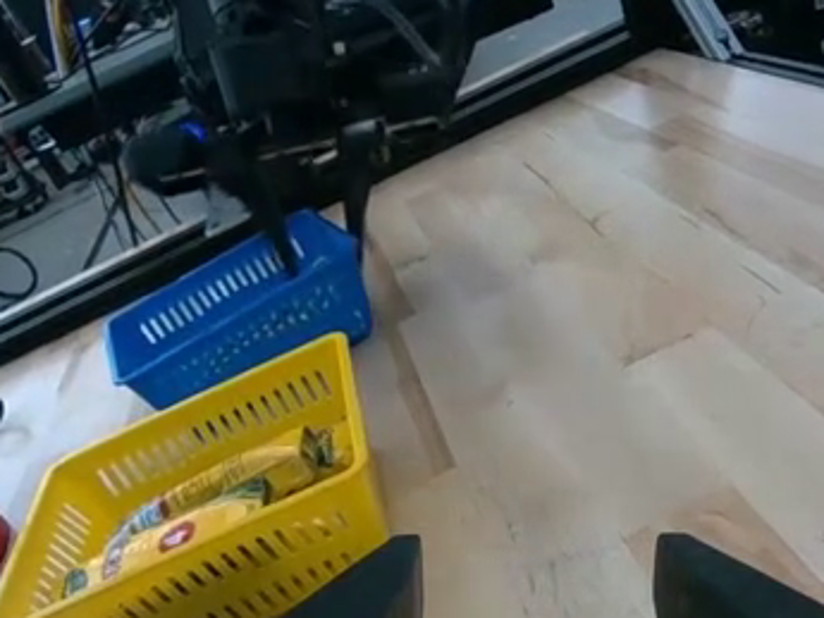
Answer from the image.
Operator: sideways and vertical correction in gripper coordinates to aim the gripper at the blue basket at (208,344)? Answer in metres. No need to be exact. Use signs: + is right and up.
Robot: (-0.15, -0.04)
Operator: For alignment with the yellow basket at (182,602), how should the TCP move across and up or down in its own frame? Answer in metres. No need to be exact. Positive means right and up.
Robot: (-0.12, -0.10)
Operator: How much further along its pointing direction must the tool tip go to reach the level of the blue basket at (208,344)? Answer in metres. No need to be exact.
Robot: 0.31
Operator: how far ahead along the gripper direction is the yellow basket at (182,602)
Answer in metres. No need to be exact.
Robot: 0.15
